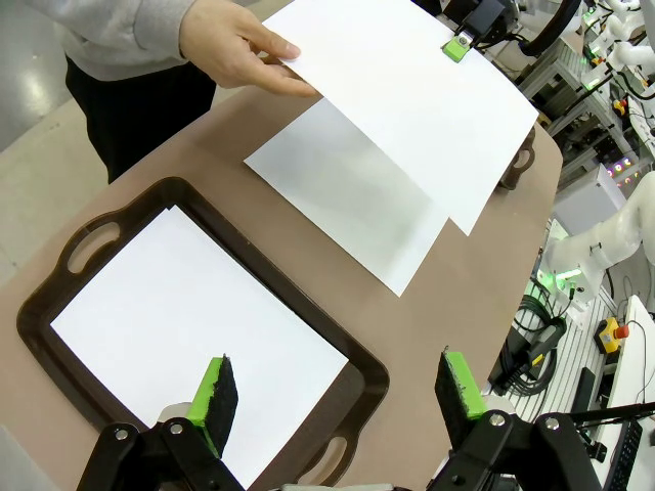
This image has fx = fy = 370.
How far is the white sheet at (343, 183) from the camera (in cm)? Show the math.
Actual size ~ 29.4 cm
Endpoints: (283, 129), (425, 256)
Apparent size = sqrt((425 - 283)**2 + (256 - 129)**2) = 191 px
Distance = focal length * actual size / apparent size = 370 * 29.4 / 191 = 57.0 cm
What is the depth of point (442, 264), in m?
0.56
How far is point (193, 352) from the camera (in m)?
0.39
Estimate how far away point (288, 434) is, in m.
0.40
